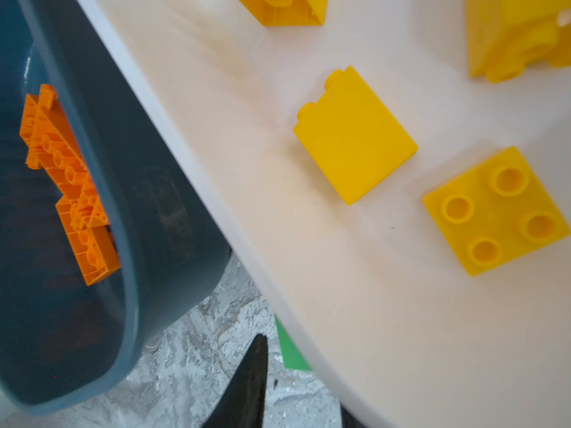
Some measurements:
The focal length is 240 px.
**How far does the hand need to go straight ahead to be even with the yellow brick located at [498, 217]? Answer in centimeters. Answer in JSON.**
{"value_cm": 0.8}

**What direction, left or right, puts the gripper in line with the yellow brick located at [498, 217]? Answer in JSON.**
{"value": "right"}

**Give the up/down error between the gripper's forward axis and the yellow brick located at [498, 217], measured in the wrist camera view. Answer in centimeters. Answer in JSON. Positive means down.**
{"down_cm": -4.9}

